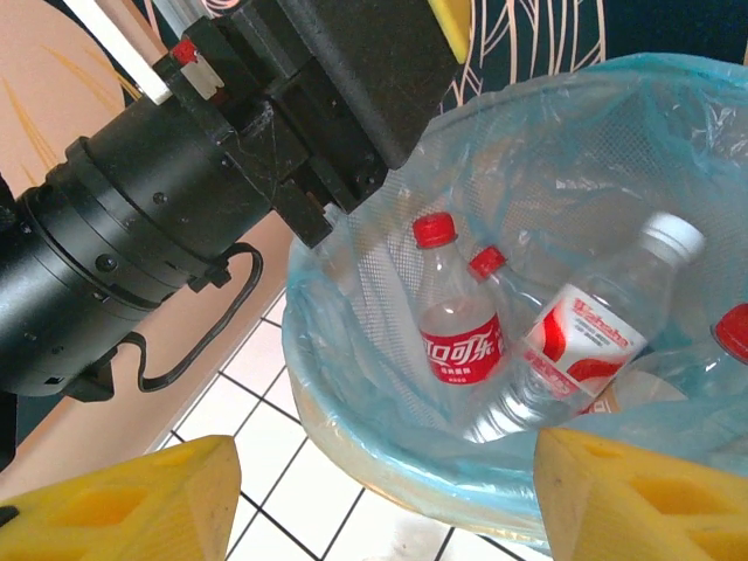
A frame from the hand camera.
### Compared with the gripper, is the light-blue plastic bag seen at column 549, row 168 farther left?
no

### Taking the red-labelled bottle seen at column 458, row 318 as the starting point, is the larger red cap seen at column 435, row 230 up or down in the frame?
up

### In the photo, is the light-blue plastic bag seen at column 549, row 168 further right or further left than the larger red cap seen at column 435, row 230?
right

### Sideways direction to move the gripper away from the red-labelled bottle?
left

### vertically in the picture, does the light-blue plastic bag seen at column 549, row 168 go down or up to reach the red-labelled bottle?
down

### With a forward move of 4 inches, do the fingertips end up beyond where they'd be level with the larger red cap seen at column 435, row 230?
no

